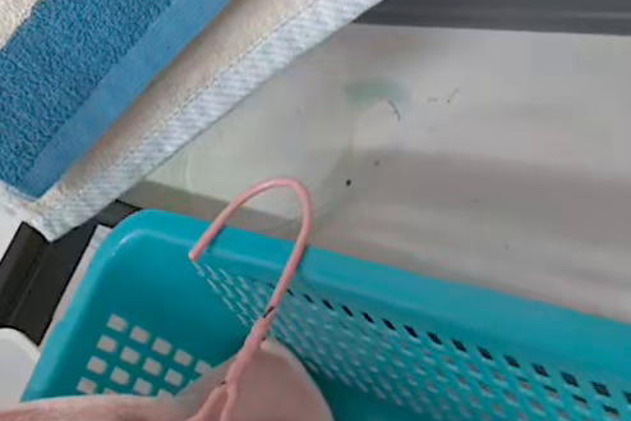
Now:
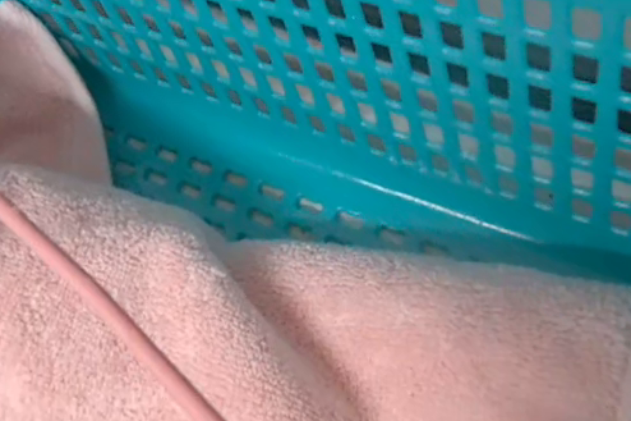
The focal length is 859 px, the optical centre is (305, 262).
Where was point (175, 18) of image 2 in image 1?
[387, 365]
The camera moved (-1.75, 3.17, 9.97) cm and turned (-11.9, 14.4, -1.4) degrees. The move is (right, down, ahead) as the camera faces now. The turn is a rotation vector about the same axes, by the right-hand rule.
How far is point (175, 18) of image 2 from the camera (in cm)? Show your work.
Match in image 1: (387, 365)
Lens distortion: small, but non-square pixels can throw off triangulation
Depth ≈ 25.1 cm
